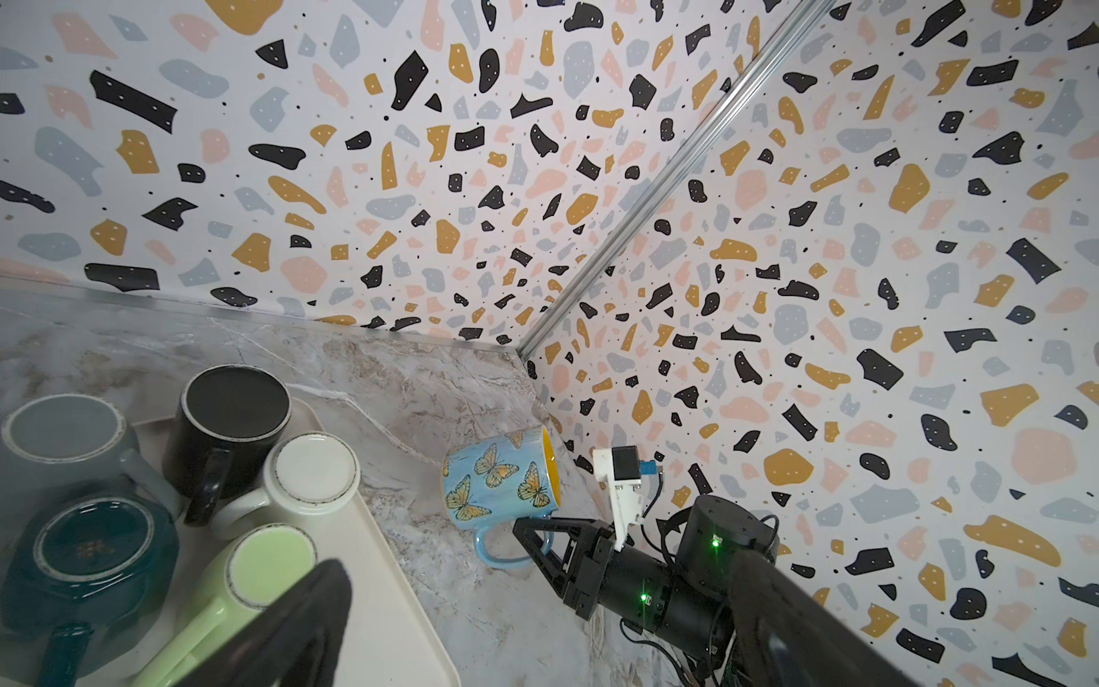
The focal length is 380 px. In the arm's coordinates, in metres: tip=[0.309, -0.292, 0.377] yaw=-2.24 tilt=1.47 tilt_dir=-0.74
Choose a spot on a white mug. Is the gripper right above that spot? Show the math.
White mug: at (309, 476)
Going straight down, the gripper lands: below the picture
Error right in the picture: about -0.056 m
Error up in the picture: about 0.182 m
Picture right, in the arm's axes = (cos(yaw), sin(yaw)) = (cos(-2.24), sin(-2.24)) = (-0.620, -0.784)
Picture up, in the arm's axes = (-sin(yaw), cos(yaw)) = (0.784, -0.620)
Move = error right * picture right + error up * picture up = -0.056 * (-0.620, -0.784) + 0.182 * (0.784, -0.620) = (0.177, -0.069) m
Target = tip + move = (0.309, -0.292) + (0.177, -0.069) = (0.486, -0.361) m
Length of the move = sqrt(0.177^2 + (-0.069)^2) = 0.190 m
Lined up (within 0.02 m)? 0.190 >= 0.02, so no
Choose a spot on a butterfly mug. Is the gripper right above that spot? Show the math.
Butterfly mug: at (499, 476)
Going straight down, the gripper lands: below the picture
Error right in the picture: about 0.095 m
Error up in the picture: about 0.206 m
Picture right, in the arm's axes = (cos(yaw), sin(yaw)) = (cos(-2.24), sin(-2.24)) = (-0.620, -0.784)
Picture up, in the arm's axes = (-sin(yaw), cos(yaw)) = (0.784, -0.620)
Move = error right * picture right + error up * picture up = 0.095 * (-0.620, -0.784) + 0.206 * (0.784, -0.620) = (0.103, -0.202) m
Target = tip + move = (0.309, -0.292) + (0.103, -0.202) = (0.412, -0.494) m
Length of the move = sqrt(0.103^2 + (-0.202)^2) = 0.227 m
Lined up (within 0.02 m)? 0.227 >= 0.02, so no
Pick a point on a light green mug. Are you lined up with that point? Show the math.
Light green mug: at (268, 565)
Going straight down, the gripper lands: below the picture
Error right in the picture: about -0.050 m
Error up in the picture: about 0.098 m
Picture right, in the arm's axes = (cos(yaw), sin(yaw)) = (cos(-2.24), sin(-2.24)) = (-0.620, -0.784)
Picture up, in the arm's axes = (-sin(yaw), cos(yaw)) = (0.784, -0.620)
Move = error right * picture right + error up * picture up = -0.050 * (-0.620, -0.784) + 0.098 * (0.784, -0.620) = (0.108, -0.022) m
Target = tip + move = (0.309, -0.292) + (0.108, -0.022) = (0.417, -0.314) m
Length of the move = sqrt(0.108^2 + (-0.022)^2) = 0.110 m
Lined up (within 0.02 m)? 0.110 >= 0.02, so no
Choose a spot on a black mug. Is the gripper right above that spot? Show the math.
Black mug: at (232, 428)
Going straight down, the gripper lands: below the picture
Error right in the picture: about -0.125 m
Error up in the picture: about 0.181 m
Picture right, in the arm's axes = (cos(yaw), sin(yaw)) = (cos(-2.24), sin(-2.24)) = (-0.620, -0.784)
Picture up, in the arm's axes = (-sin(yaw), cos(yaw)) = (0.784, -0.620)
Move = error right * picture right + error up * picture up = -0.125 * (-0.620, -0.784) + 0.181 * (0.784, -0.620) = (0.219, -0.014) m
Target = tip + move = (0.309, -0.292) + (0.219, -0.014) = (0.528, -0.306) m
Length of the move = sqrt(0.219^2 + (-0.014)^2) = 0.219 m
Lined up (within 0.02 m)? 0.219 >= 0.02, so no
